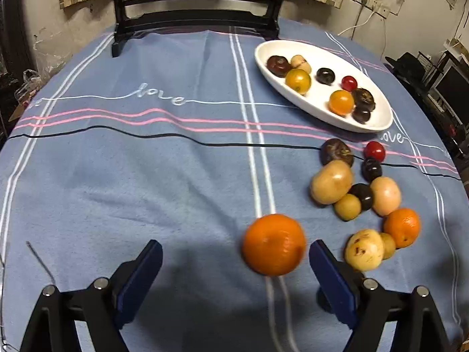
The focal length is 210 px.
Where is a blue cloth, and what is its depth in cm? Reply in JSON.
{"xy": [213, 336], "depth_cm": 12.0}
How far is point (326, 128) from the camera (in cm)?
25.3
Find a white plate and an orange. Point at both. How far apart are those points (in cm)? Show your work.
White plate: at (284, 47), depth ≈ 32.5 cm
Orange: at (275, 241), depth ≈ 13.2 cm
Gap across the image ≈ 31.2 cm
Depth gap = 32.5 - 13.2 = 19.3 cm
Total distance = sqrt(gap across the image^2 + depth gap^2) = sqrt(31.2^2 + 19.3^2) = 36.7 cm
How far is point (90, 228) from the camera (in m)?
0.144
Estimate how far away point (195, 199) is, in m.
0.172
